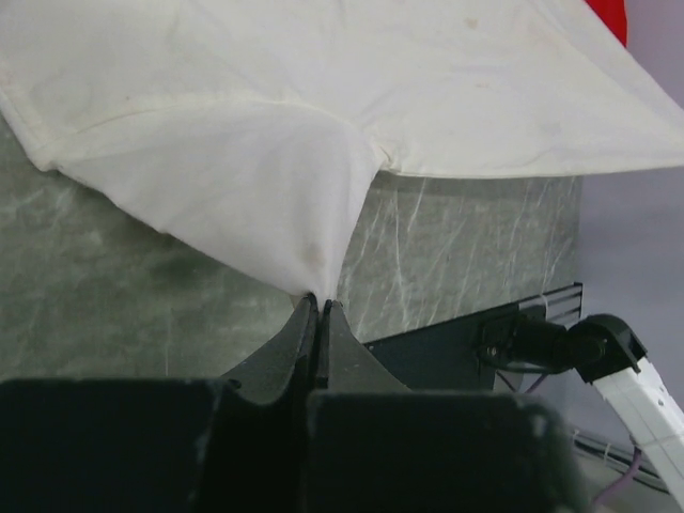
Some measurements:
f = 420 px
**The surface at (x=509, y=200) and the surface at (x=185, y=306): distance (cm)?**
They're about 44.8 centimeters apart.

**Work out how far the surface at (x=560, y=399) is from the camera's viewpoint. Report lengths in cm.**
I'd estimate 81.3 centimeters.

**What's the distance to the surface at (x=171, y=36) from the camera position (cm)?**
The camera is 24.4 centimeters from the surface at (x=171, y=36).

